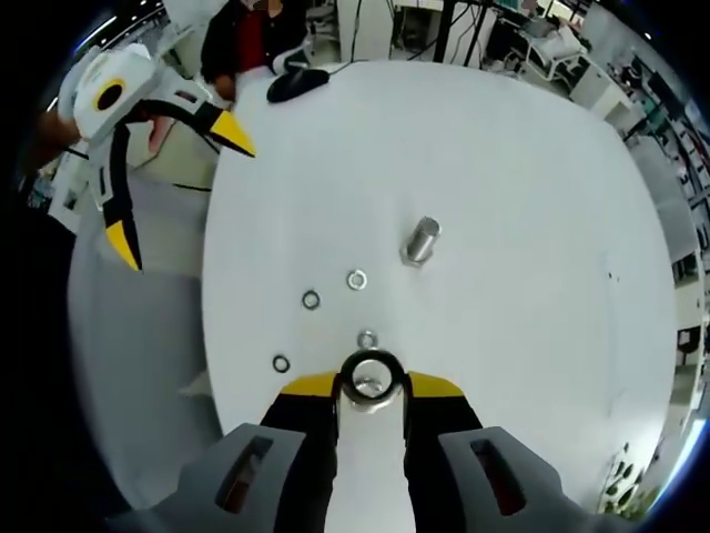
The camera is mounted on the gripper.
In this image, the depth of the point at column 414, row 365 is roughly 21.0 cm.
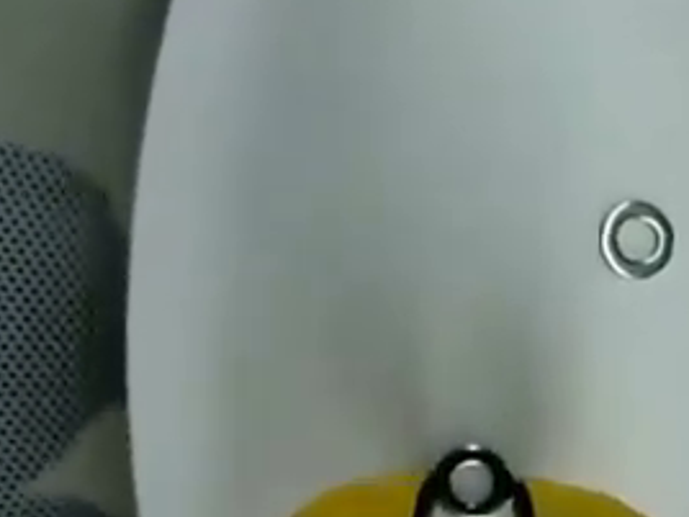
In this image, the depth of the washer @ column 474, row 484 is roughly 12.1 cm.
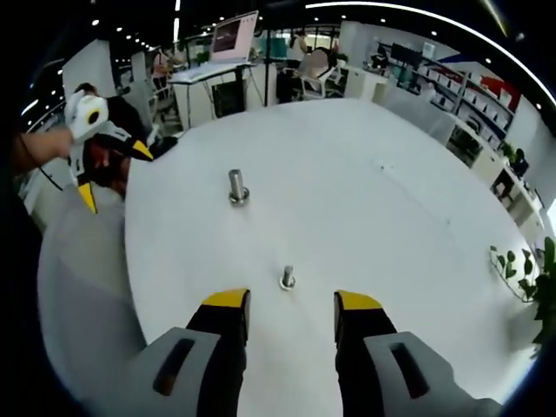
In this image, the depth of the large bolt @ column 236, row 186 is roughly 28.7 cm.
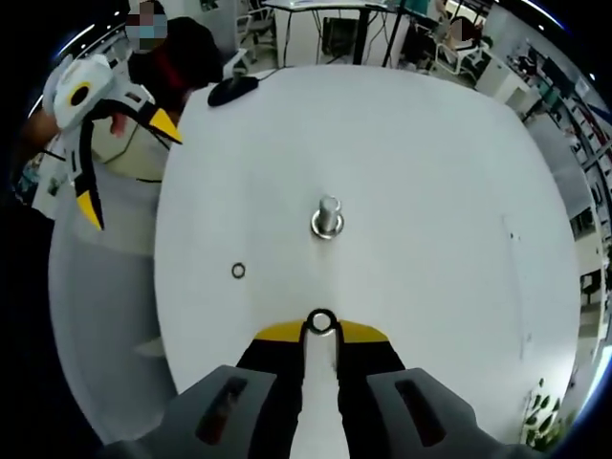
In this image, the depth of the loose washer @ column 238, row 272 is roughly 22.3 cm.
